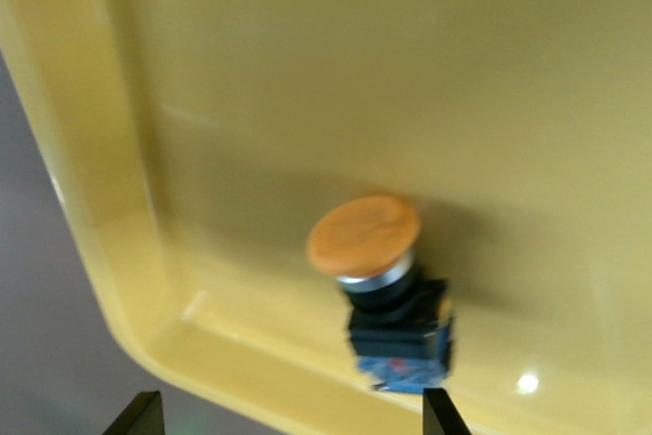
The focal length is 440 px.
**Question:** Would the gripper have to move left or right to meet the yellow tray near column 212, row 104?
**Answer:** left

**Question:** how far do I still have to push forward to be even with the yellow tray near column 212, row 104
Report lengths in cm.
**Answer:** 1.4 centimeters

